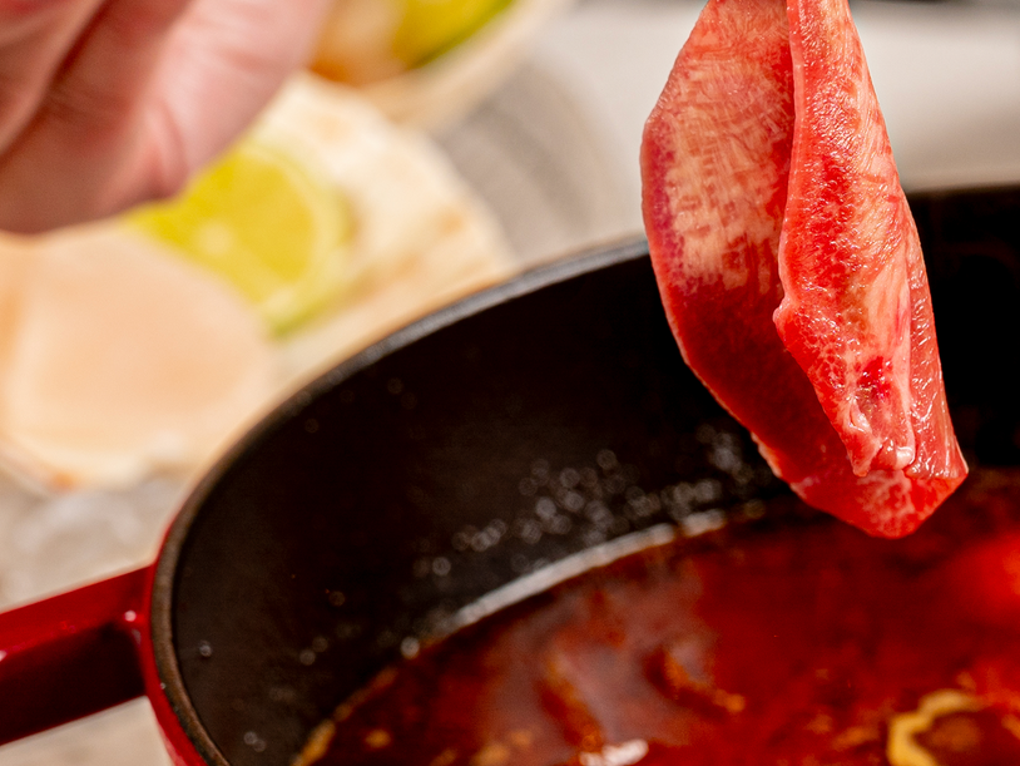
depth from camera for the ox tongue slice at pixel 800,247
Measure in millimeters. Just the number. 319
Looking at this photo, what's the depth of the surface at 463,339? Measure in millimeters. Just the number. 360
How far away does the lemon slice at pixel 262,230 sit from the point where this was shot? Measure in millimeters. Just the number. 525
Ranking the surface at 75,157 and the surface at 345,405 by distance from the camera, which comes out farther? surface at 75,157
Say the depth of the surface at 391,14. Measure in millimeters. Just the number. 583
